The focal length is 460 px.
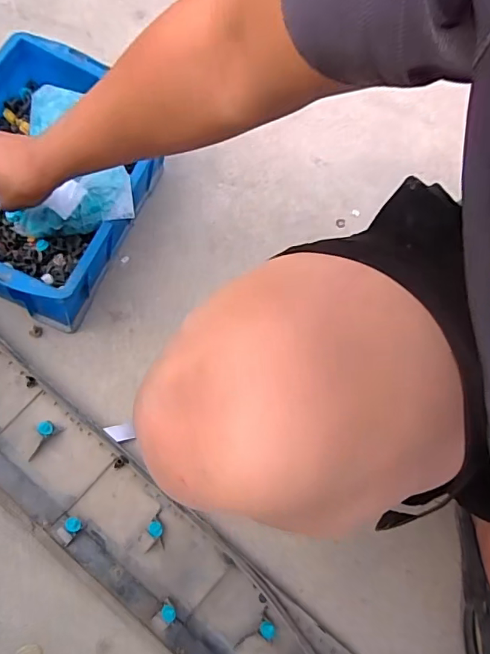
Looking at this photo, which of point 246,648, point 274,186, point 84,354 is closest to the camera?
point 246,648

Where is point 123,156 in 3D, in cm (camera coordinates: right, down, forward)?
(-12.2, -14.9, 47.3)

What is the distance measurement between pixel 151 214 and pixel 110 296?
0.505 ft

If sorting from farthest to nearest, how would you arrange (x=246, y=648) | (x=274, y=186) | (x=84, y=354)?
(x=274, y=186)
(x=84, y=354)
(x=246, y=648)

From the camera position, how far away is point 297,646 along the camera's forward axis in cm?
49.3

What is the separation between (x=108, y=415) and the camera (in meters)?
0.583

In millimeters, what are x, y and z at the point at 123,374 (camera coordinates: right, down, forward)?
(-171, 77, 610)

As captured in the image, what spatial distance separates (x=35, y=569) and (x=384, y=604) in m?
0.459

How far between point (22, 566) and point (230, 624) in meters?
0.269

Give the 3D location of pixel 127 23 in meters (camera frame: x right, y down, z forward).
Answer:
(-0.209, -0.474, 0.874)

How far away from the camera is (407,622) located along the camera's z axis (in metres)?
0.572

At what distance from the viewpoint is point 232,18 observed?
1.156 ft

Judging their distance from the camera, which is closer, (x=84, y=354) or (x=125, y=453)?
(x=125, y=453)

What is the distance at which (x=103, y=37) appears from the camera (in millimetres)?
850

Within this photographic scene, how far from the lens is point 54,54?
678 mm

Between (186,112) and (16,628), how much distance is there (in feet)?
1.850

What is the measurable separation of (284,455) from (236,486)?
0.025m

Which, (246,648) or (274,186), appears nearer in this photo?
(246,648)

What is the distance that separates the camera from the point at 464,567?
0.602 metres

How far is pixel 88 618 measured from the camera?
46.7 cm

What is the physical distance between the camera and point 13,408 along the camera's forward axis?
540 mm

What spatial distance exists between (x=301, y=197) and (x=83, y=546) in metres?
0.632
